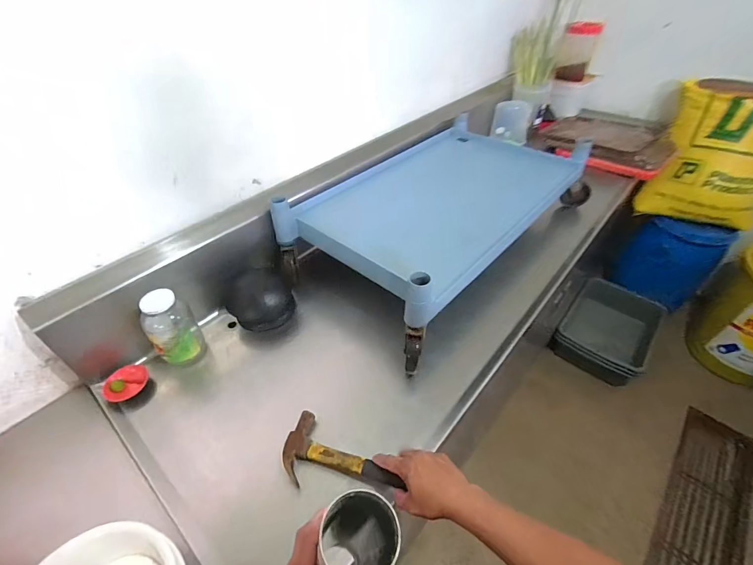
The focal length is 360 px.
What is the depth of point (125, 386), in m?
0.77
